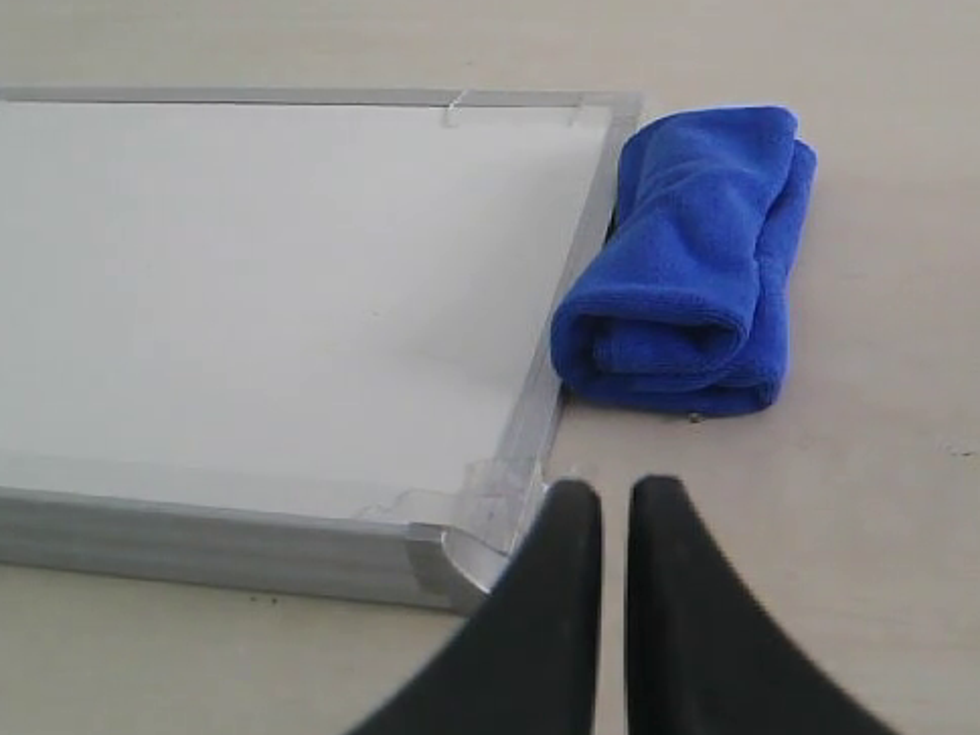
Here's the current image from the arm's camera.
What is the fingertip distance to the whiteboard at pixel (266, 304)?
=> around 34.4cm
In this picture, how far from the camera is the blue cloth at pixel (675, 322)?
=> around 33.1cm
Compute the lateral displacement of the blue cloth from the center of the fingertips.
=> right 2.1cm
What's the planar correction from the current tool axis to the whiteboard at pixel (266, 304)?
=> left 14.8cm and down 8.6cm
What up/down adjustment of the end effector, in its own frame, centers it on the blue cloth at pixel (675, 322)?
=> down 5.6cm
